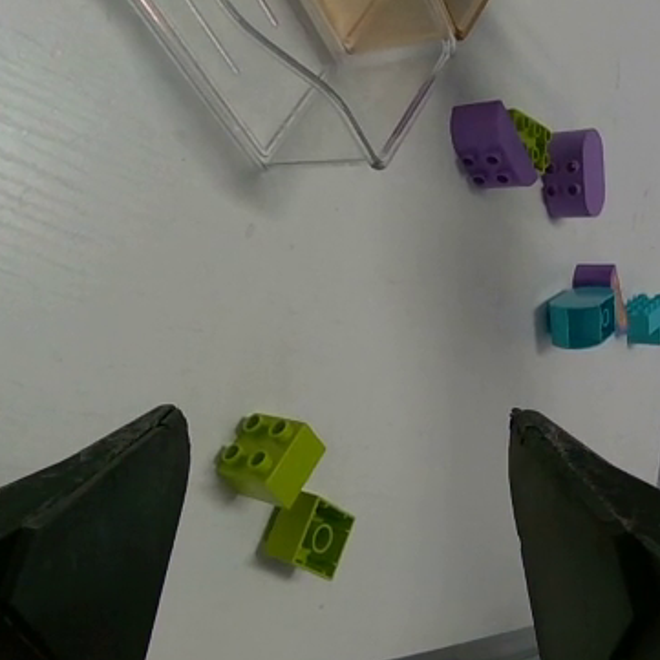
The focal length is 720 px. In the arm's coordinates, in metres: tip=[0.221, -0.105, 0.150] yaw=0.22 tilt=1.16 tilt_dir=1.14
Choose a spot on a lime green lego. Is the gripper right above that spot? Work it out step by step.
Lime green lego: at (306, 536)
Spot straight below the gripper: (8, 376)
Gap right in the image ≈ 0.124 m
Gap up in the image ≈ -0.084 m
Image right, in the arm's axes = (cos(yaw), sin(yaw)) = (cos(0.22), sin(0.22)) = (0.976, 0.218)
Image up, in the arm's axes = (-sin(yaw), cos(yaw)) = (-0.218, 0.976)
Move = gap right · image right + gap up · image up = 0.124 · (0.976, 0.218) + (-0.084) · (-0.218, 0.976) = (0.139, -0.055) m
New position = tip + move = (0.221, -0.105) + (0.139, -0.055) = (0.360, -0.160) m
Distance to move = √(0.139² + (-0.055)²) = 0.149 m
Lined up (within 0.02 m)? 0.149 ≥ 0.02, so no
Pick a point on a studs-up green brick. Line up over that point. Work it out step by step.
Studs-up green brick: at (273, 454)
Spot straight below the gripper: (8, 376)
Gap right in the image ≈ 0.094 m
Gap up in the image ≈ -0.038 m
Image right, in the arm's axes = (cos(yaw), sin(yaw)) = (cos(0.22), sin(0.22)) = (0.976, 0.218)
Image up, in the arm's axes = (-sin(yaw), cos(yaw)) = (-0.218, 0.976)
Move = gap right · image right + gap up · image up = 0.094 · (0.976, 0.218) + (-0.038) · (-0.218, 0.976) = (0.100, -0.017) m
New position = tip + move = (0.221, -0.105) + (0.100, -0.017) = (0.321, -0.122) m
Distance to move = √(0.100² + (-0.017)²) = 0.101 m
Lined up already (within 0.02 m)? 0.101 ≥ 0.02, so no
